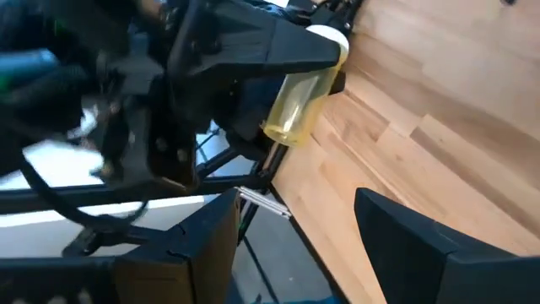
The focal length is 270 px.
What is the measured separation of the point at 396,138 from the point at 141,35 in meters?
0.403

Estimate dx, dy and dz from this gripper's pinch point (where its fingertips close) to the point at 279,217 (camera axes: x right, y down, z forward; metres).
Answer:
(0.000, 0.144, 0.577)

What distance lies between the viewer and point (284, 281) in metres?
1.997

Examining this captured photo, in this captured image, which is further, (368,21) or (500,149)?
(368,21)

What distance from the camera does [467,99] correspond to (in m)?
0.362

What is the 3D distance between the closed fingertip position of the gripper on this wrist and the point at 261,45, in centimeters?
9.2

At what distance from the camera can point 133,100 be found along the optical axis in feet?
0.445

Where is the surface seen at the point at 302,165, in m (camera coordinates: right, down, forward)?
(0.061, 0.030, 0.625)

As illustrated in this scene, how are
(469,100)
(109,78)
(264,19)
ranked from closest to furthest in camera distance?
(109,78) < (264,19) < (469,100)

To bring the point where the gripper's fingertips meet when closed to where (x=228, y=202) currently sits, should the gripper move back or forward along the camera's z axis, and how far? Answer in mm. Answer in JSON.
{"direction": "back", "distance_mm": 18}

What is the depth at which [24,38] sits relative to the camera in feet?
0.471

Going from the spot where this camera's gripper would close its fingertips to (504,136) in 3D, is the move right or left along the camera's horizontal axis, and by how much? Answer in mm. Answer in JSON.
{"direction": "right", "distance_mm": 269}

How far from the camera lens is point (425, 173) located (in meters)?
0.407

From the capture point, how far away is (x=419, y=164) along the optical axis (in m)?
0.414

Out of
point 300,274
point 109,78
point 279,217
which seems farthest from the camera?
point 300,274

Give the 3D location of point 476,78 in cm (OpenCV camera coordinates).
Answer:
(26.2, -9.7, 35.4)

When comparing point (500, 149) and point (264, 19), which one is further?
point (500, 149)

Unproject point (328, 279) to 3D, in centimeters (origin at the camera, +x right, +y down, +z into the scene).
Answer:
(11.0, 26.4, 56.6)

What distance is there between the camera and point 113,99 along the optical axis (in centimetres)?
13.6

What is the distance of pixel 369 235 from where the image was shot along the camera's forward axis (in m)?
0.093

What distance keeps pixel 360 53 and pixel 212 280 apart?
0.504 meters

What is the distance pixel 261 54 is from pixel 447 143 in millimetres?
342

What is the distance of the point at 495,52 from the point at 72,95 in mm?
439

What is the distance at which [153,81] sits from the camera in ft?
0.450

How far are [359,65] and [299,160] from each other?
0.787 feet

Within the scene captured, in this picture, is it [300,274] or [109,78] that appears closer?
[109,78]

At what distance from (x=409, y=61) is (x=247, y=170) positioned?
43.9cm
